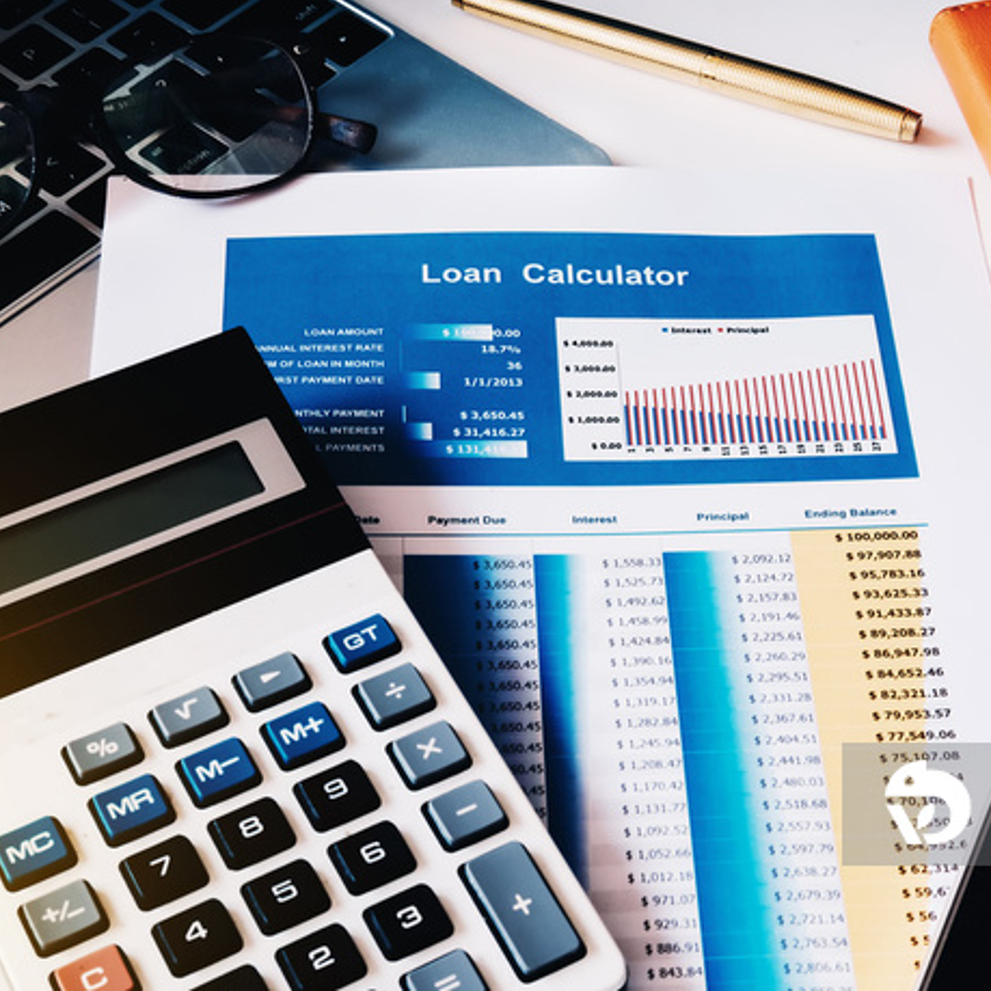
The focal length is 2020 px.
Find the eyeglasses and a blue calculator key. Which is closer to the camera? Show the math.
Eyeglasses: pixel (7, 139), depth: about 48.3 cm
Blue calculator key: pixel (523, 912), depth: about 37.2 cm
Compare the depths: 37.2 < 48.3
Answer: blue calculator key
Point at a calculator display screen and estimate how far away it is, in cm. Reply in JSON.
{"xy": [80, 530], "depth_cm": 41.1}
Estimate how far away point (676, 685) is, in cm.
41.9
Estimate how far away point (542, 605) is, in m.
0.428
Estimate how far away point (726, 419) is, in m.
0.453
